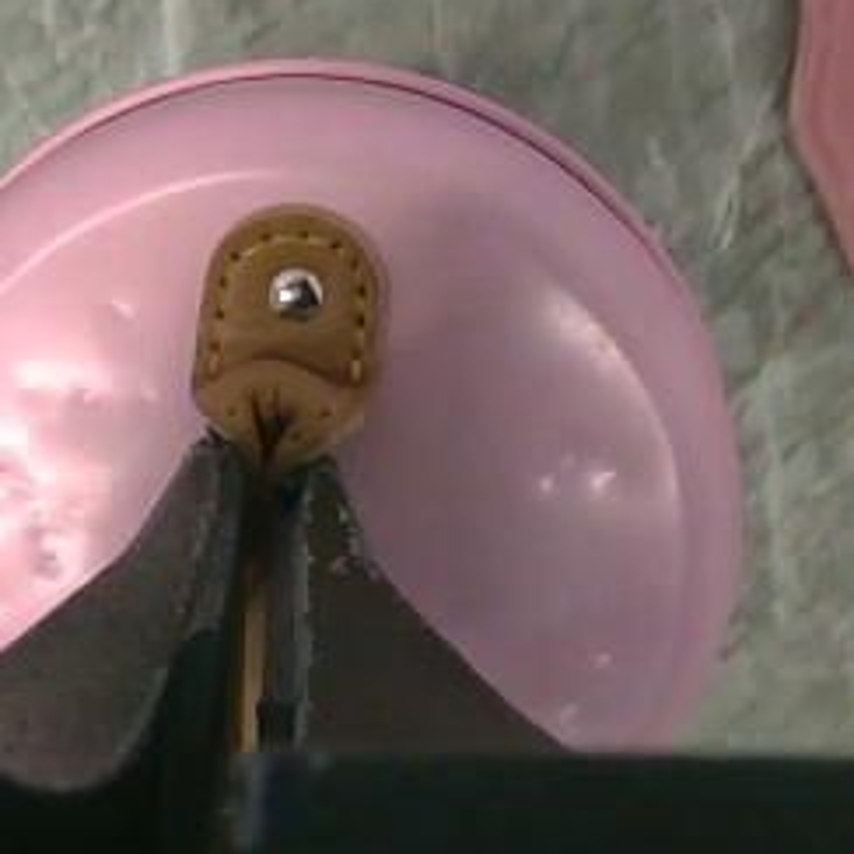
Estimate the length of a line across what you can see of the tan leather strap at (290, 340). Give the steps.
Actual size ≈ 1.9 cm
Endpoints: (201, 331), (375, 350)
Size in pixels = √((375 − 201)² + (350 − 331)²) = 175 px
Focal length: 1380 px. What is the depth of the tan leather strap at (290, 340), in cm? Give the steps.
Depth = focal length × actual size / size in pixels = 1380 × 1.9 / 175 = 15.0 cm
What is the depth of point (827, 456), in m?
0.389
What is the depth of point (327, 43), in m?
0.370
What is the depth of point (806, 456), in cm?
38.9
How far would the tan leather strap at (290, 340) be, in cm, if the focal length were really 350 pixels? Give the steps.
Depth = focal length × actual size / size in pixels = 350 × 1.9 / 175 = 3.8 cm
